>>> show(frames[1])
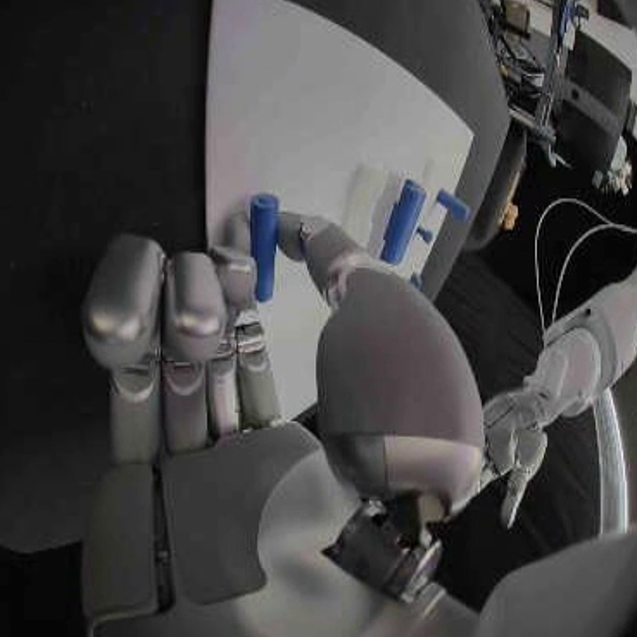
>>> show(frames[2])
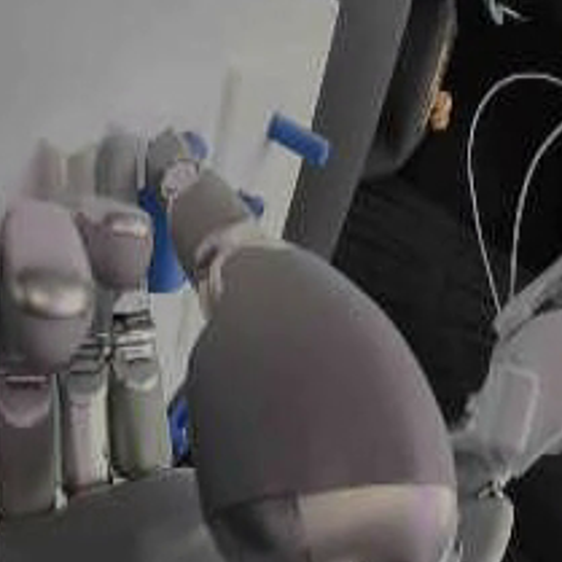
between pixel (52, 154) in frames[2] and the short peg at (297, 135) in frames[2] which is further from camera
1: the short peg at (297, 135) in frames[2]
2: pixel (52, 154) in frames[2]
1
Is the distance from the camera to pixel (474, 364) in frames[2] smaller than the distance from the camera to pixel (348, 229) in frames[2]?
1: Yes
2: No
1
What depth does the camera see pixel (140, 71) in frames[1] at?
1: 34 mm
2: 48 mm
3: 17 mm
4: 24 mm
2
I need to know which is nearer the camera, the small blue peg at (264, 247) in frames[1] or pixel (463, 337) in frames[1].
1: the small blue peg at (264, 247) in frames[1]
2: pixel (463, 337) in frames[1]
1
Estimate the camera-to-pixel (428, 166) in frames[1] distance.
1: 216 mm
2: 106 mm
1
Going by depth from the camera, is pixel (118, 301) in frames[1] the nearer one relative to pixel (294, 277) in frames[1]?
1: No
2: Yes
2
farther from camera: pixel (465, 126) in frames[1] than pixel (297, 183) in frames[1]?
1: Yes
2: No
1
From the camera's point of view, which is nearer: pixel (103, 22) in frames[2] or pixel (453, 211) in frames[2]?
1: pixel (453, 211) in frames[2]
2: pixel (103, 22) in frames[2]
2
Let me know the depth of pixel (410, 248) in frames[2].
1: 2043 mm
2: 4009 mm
1
